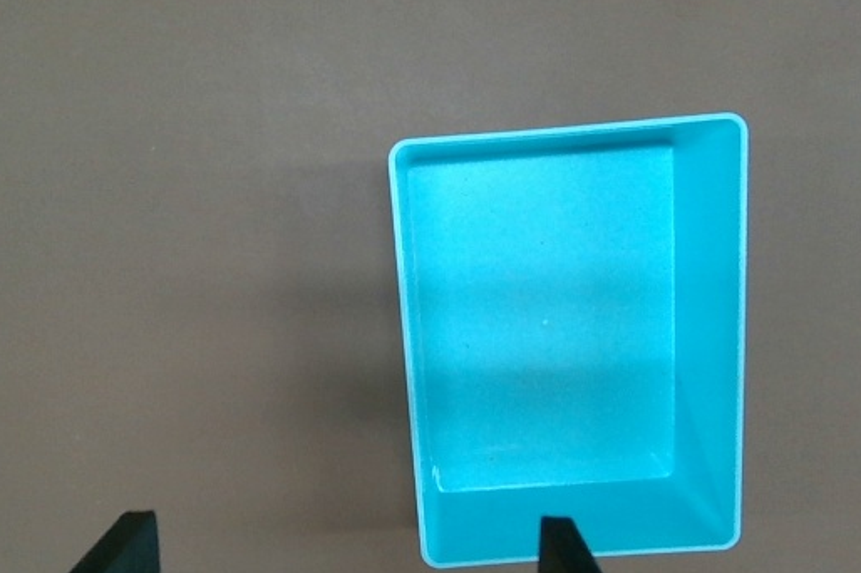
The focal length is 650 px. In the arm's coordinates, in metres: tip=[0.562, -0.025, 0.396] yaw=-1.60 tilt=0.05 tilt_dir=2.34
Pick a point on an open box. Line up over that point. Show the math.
Open box: pixel (704, 312)
Spot straight below the gripper: (396, 296)
Error right in the picture ≈ 0.240 m
Error up in the picture ≈ -0.007 m
Picture right, in the arm's axes = (cos(yaw), sin(yaw)) = (cos(-1.60), sin(-1.60)) = (-0.029, -1.000)
Picture up, in the arm's axes = (-sin(yaw), cos(yaw)) = (1.000, -0.029)
Move = error right × picture right + error up × picture up = 0.240 × (-0.029, -1.000) + (-0.007) × (1.000, -0.029) = (-0.014, -0.240) m
Target = tip + move = (0.562, -0.025) + (-0.014, -0.240) = (0.548, -0.265) m
Distance to move = √((-0.014)² + (-0.240)²) = 0.240 m
Lined up already (within 0.02 m)? 0.240 ≥ 0.02, so no
